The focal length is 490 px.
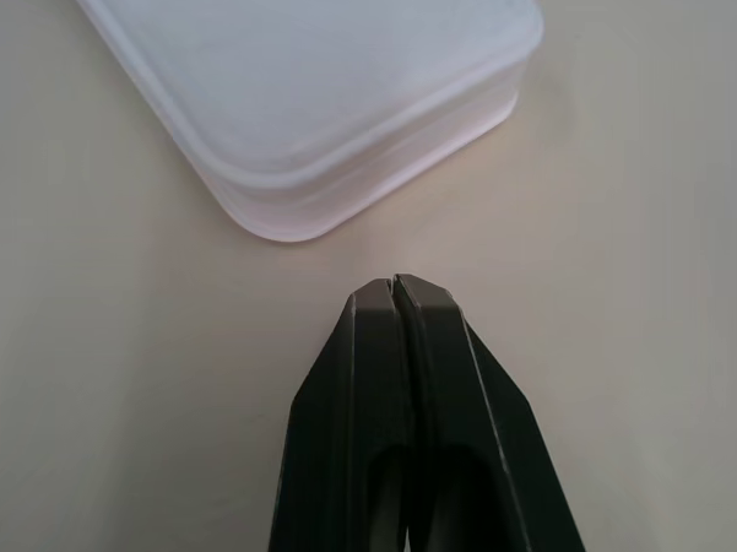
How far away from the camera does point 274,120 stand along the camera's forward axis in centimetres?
9.3

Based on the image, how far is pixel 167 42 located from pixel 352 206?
5.3cm

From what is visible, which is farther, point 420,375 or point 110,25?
point 110,25

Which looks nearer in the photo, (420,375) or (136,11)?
(420,375)

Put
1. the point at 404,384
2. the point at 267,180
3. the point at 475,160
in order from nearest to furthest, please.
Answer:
the point at 404,384, the point at 267,180, the point at 475,160

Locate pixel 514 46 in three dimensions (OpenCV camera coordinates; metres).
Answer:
(0.031, -0.049, 0.103)

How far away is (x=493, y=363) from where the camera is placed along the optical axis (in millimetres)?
66

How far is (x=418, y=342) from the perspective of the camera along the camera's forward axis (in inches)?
2.62

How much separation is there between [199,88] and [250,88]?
0.42 inches

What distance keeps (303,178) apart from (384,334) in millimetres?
36

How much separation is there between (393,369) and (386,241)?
5.3cm

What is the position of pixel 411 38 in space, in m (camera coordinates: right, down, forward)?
(0.009, -0.050, 0.102)

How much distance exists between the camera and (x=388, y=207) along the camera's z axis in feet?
0.38

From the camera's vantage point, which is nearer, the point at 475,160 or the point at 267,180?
the point at 267,180

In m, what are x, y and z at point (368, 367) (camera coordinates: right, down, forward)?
(0.000, 0.012, 0.064)

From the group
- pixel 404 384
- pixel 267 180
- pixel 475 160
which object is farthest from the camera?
pixel 475 160

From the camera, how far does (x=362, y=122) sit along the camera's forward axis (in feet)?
0.30

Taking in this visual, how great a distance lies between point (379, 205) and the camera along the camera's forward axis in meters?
0.12

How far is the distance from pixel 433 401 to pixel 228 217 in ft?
0.24

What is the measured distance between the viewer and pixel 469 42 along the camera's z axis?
0.334ft

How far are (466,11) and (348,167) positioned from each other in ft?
0.15

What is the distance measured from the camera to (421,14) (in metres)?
0.10

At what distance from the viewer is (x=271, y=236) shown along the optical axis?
0.11 m
